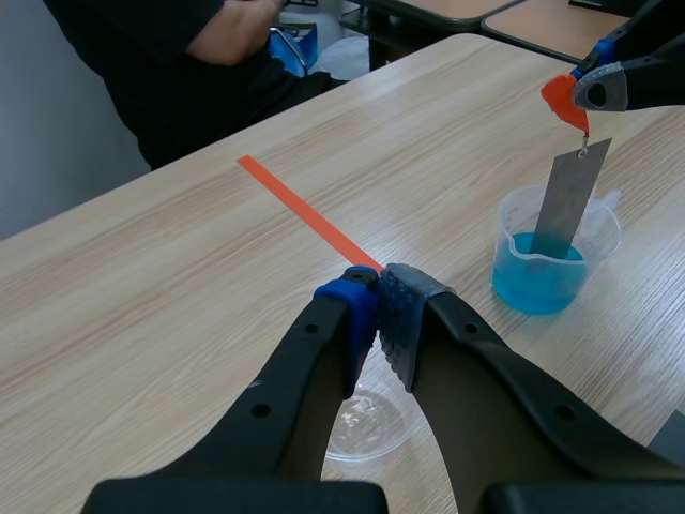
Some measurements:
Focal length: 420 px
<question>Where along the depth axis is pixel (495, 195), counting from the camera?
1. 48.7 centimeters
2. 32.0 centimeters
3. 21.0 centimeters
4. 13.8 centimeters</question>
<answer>1</answer>
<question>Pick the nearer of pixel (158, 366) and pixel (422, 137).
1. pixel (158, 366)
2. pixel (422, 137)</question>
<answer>1</answer>
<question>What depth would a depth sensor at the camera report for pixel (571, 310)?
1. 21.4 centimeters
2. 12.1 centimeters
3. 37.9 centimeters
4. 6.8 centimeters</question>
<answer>3</answer>
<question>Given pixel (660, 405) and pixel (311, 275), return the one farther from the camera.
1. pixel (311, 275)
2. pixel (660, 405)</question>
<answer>1</answer>
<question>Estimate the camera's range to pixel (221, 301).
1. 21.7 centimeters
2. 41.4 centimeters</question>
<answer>2</answer>
